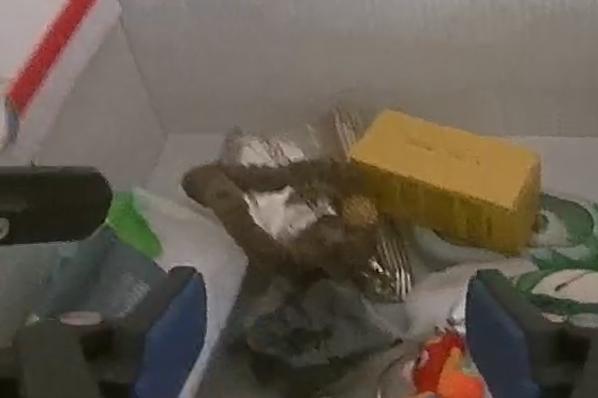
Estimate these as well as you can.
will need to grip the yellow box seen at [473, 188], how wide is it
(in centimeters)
4.0cm

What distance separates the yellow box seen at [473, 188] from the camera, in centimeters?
29.3cm

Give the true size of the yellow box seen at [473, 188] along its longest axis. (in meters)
0.076m

